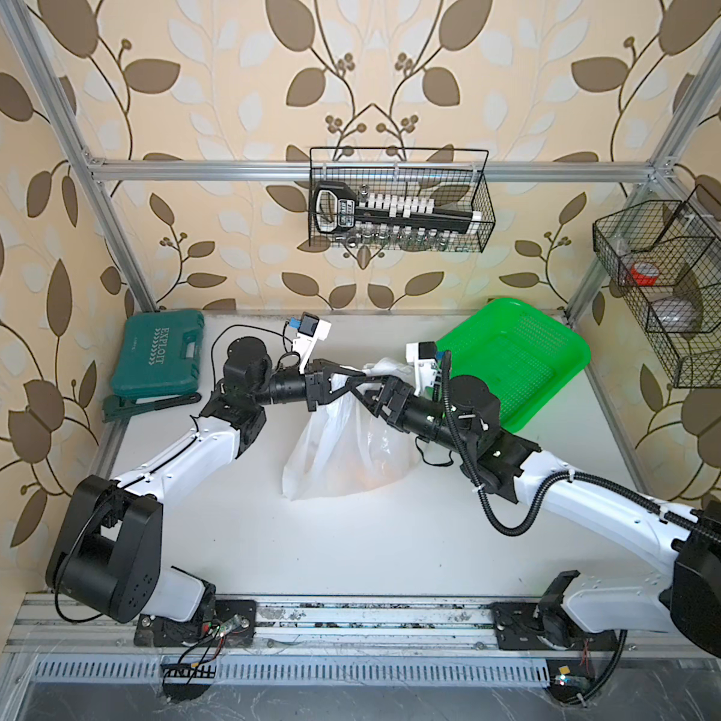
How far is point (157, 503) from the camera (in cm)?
45.3
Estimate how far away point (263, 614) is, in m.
0.772
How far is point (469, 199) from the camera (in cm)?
98.1
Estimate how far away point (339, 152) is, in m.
0.928
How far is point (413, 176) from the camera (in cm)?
93.5
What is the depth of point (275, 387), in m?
0.688
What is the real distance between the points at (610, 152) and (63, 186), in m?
1.128
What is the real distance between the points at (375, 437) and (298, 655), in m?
0.383
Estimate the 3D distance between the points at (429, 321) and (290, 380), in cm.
65.2
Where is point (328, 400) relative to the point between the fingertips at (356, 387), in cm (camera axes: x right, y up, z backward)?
-4.6, -1.9, 2.7
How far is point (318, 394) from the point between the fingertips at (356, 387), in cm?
9.0
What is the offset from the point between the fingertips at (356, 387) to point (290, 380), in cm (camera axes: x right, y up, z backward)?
-10.6, 1.4, 4.8
